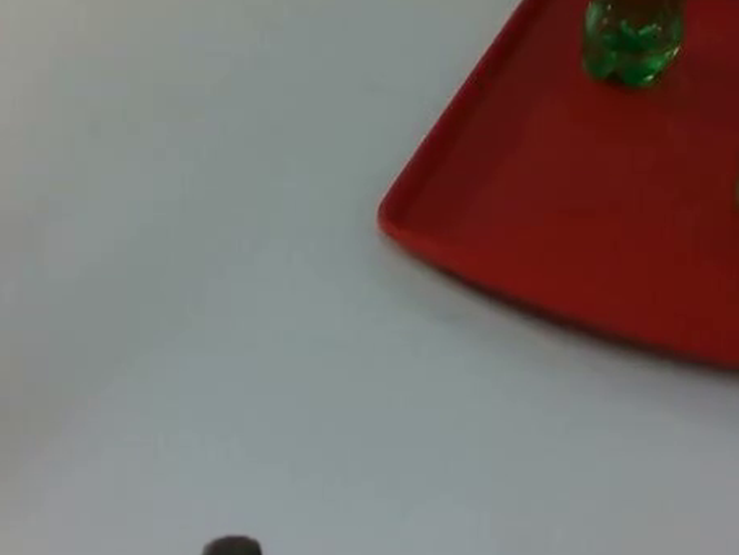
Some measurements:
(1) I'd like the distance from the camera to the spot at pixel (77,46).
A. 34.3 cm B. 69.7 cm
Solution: B
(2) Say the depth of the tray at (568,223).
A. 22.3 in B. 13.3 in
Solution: A
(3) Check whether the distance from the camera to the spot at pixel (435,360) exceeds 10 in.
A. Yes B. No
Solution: A
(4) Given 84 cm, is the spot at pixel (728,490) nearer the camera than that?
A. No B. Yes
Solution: B
